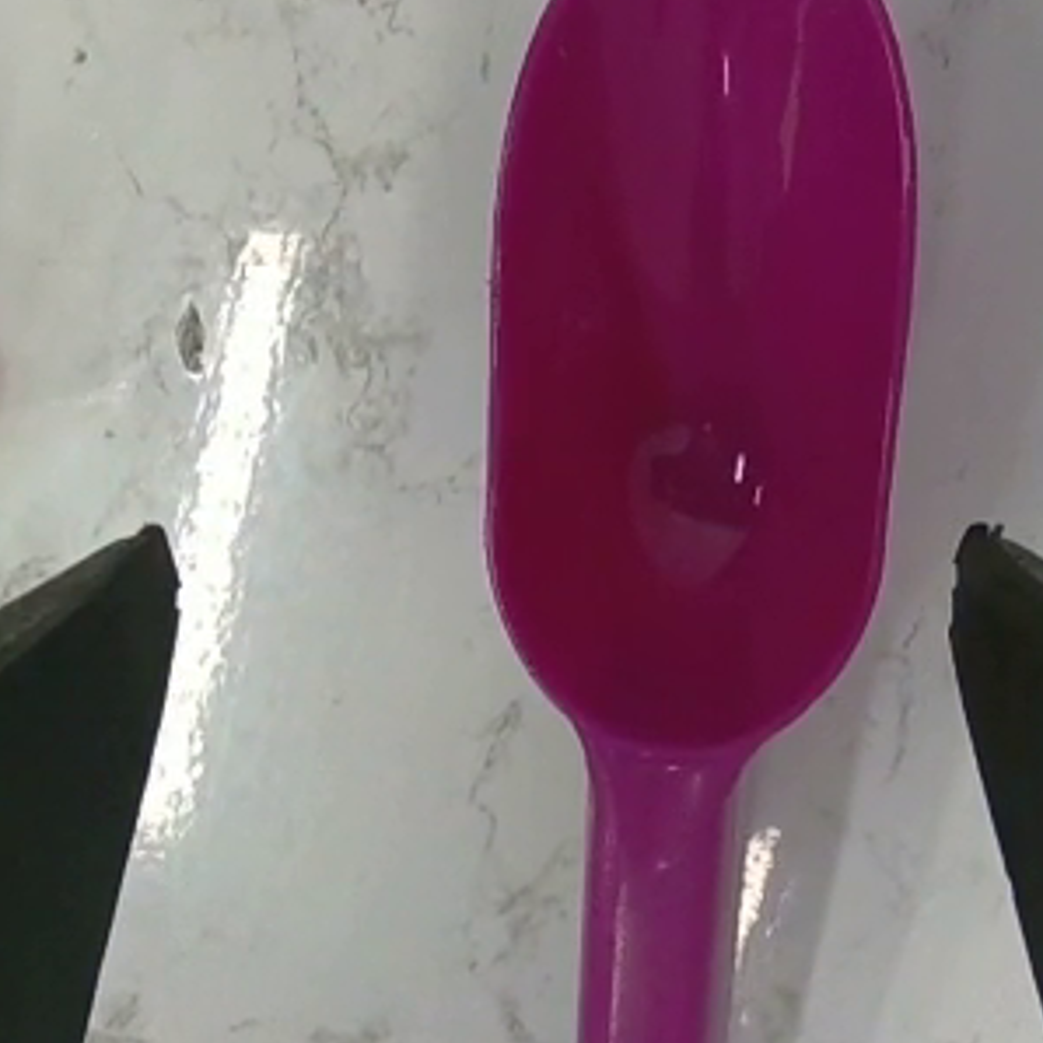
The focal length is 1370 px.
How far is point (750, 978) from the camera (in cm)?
24.7
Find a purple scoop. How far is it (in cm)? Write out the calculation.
Pixel: (698, 344)
Edges: (488, 547), (883, 556)
Size in pixels = sqrt((883 - 488)^2 + (556 - 547)^2) = 395 px
Actual size: about 5.8 cm
Distance from the camera = focal length * actual size / size in pixels = 1370 * 5.8 / 395 = 20.1 cm
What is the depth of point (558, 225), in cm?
19.4
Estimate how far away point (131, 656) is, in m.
0.13
